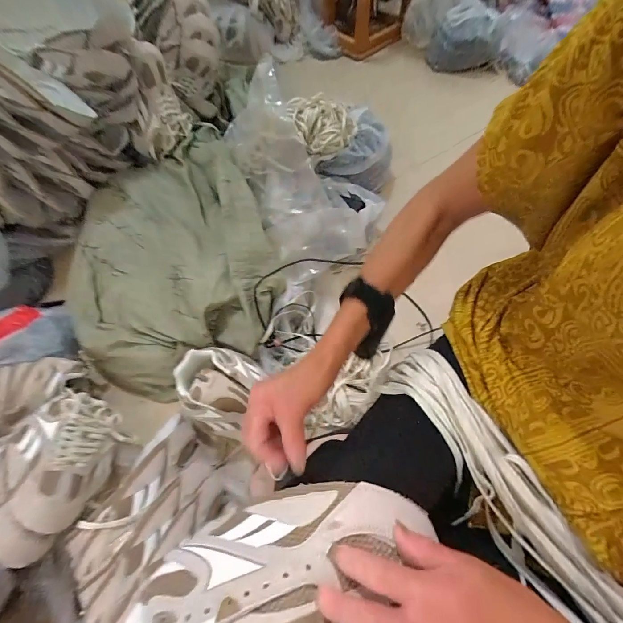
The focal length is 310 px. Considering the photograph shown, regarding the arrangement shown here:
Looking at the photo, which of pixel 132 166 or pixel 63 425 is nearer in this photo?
pixel 63 425

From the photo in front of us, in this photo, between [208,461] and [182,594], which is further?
[208,461]

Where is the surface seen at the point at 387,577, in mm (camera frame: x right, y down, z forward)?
(47, 164, 194)

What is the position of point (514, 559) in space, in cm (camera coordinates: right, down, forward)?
(16.7, 20.3, 25.7)

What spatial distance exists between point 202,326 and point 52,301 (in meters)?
0.457

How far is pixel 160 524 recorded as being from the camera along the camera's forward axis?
48.0 cm

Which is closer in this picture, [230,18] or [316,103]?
[316,103]

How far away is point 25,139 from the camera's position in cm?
65.6

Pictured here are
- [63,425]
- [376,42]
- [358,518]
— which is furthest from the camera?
[376,42]

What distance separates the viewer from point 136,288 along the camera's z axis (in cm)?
72.3

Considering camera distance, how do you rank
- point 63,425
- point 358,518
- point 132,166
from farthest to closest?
point 132,166, point 63,425, point 358,518

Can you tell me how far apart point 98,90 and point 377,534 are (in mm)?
972

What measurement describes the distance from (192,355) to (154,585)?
0.419 meters

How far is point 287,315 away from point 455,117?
882 mm

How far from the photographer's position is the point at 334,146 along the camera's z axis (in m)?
0.757

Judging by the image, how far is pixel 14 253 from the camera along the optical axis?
780 mm

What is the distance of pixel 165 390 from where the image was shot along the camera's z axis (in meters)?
0.684

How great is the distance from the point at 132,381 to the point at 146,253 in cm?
30.1

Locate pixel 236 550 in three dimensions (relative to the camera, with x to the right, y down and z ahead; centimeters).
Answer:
(-5.7, 18.1, 23.7)

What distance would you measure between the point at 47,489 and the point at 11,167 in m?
0.689

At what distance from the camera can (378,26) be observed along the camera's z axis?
4.177ft

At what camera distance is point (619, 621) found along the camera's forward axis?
8.29 inches

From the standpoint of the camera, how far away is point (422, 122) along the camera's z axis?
94.2cm
